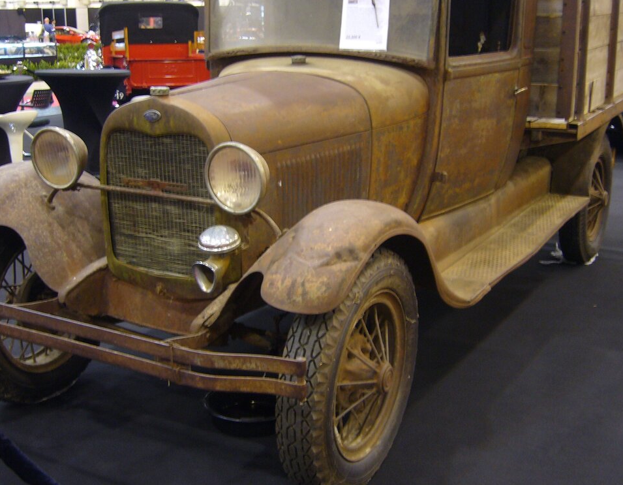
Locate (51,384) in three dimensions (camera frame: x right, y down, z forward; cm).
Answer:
(-110, 60, 329)

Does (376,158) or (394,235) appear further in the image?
(376,158)

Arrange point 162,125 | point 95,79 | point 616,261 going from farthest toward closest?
point 95,79 → point 616,261 → point 162,125

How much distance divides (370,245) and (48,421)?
1.61 metres

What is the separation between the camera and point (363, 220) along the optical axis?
2552 millimetres

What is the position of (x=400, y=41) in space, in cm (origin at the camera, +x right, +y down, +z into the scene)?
(39, -87, 336)

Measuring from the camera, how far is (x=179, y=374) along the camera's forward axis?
2.34 metres

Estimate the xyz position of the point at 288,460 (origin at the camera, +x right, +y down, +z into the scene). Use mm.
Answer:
(-74, 683, 2451)

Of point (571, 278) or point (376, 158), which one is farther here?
point (571, 278)

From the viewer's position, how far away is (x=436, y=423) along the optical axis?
3.16 metres

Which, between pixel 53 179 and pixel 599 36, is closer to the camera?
pixel 53 179

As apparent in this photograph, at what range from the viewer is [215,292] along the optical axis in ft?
8.88

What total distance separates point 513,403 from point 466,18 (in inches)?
75.9

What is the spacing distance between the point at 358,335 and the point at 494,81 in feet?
5.61

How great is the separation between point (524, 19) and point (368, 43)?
3.29 ft

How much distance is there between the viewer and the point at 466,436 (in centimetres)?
307

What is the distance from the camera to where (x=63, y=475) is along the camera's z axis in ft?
9.16

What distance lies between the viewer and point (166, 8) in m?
11.8

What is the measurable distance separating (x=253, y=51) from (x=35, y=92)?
224 inches

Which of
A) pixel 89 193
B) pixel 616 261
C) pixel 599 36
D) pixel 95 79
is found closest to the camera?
pixel 89 193

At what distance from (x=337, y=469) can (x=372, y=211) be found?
85 centimetres

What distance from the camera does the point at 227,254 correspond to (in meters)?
2.64

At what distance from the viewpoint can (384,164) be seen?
330 cm
